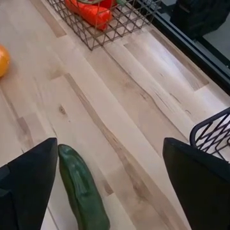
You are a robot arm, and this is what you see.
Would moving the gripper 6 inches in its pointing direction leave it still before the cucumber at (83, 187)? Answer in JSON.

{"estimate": false}

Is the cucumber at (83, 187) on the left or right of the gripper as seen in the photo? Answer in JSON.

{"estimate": "left"}

